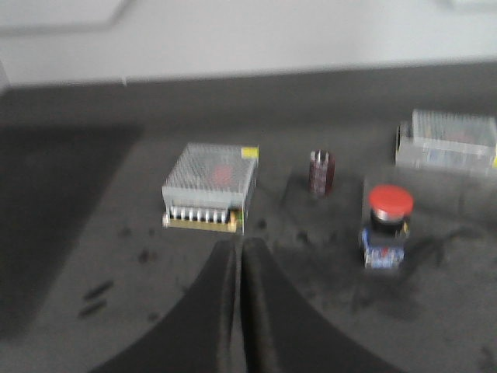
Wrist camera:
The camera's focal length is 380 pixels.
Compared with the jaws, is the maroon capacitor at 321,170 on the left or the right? Right for the maroon capacitor at 321,170.
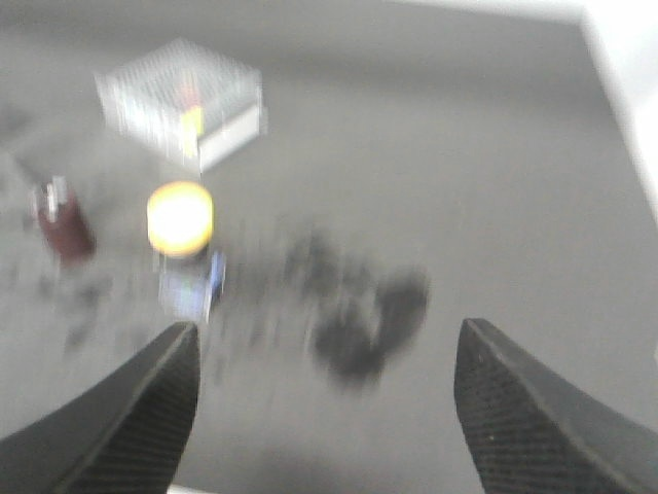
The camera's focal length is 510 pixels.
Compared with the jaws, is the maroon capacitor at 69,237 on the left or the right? Left for the maroon capacitor at 69,237.
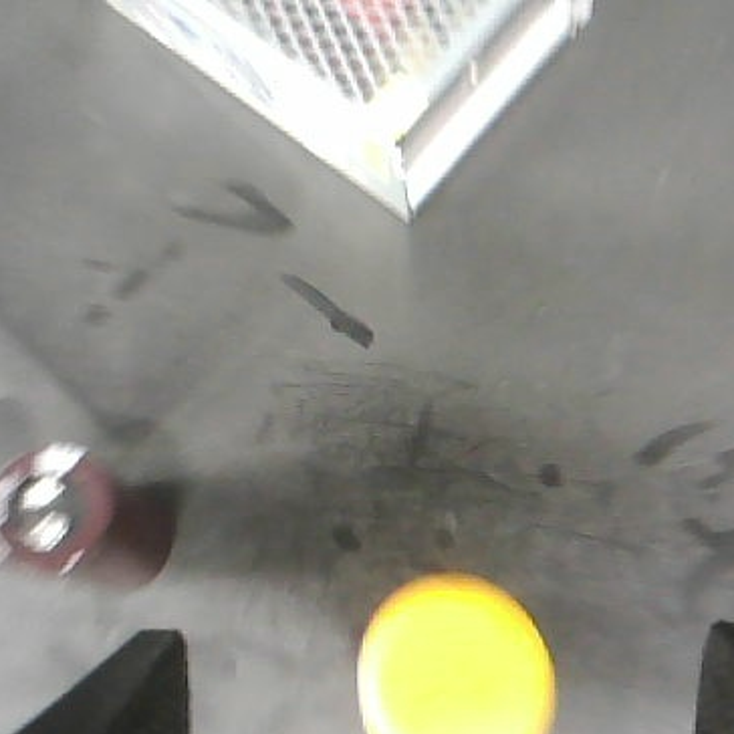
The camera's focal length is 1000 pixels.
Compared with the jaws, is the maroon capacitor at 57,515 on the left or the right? Left for the maroon capacitor at 57,515.
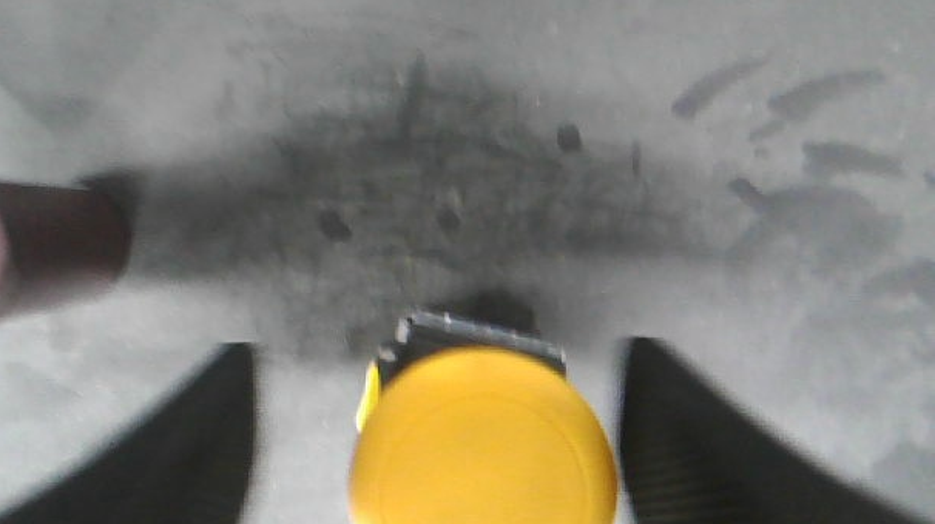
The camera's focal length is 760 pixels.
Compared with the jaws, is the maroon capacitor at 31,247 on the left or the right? Left for the maroon capacitor at 31,247.
